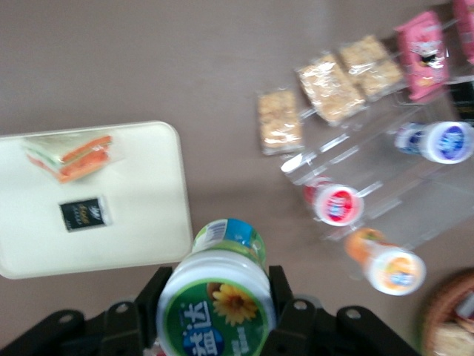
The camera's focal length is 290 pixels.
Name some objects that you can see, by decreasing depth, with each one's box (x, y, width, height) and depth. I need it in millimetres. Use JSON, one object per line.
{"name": "brown wicker basket", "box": [421, 268, 53, 88], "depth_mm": 543}
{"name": "white tray", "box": [0, 122, 193, 157], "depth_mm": 532}
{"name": "small black packet", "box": [60, 197, 47, 35], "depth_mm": 530}
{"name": "pink snack packet", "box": [395, 11, 54, 91], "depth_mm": 440}
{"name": "wrapped sandwich", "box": [24, 131, 89, 52], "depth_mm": 428}
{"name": "orange bottle", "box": [344, 228, 82, 67], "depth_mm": 324}

